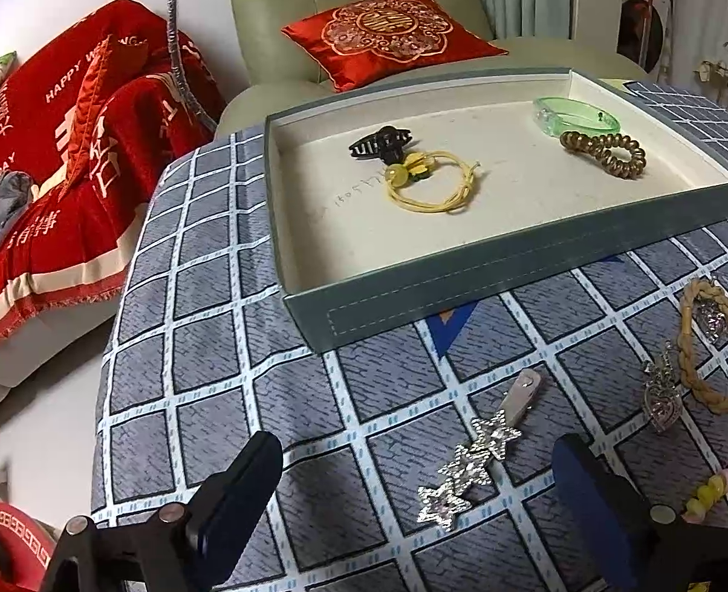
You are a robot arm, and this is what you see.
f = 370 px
Please report the distance between the lens and the surface at <219, 347>. Report lengths in centimeters. Round it.

Approximately 16 cm.

What's the distance to the surface at <505, 180> from the camera position? Report lengths in centimeters. Round it.

Approximately 20 cm.

Please report the distance between the lens and the surface at <721, 232>. Report lengths in centimeters. Round it.

Approximately 15 cm.

The surface at <707, 390> closer than the surface at <668, 96>?

Yes.

How much further from the lens than the surface at <449, 276> is the surface at <338, 250>? Report lengths in centimeters. Round it.

Approximately 5 cm.

Say how far the surface at <219, 347> is from the surface at <707, 390>. Report lengths in centimeters. Round it.

Approximately 21 cm.

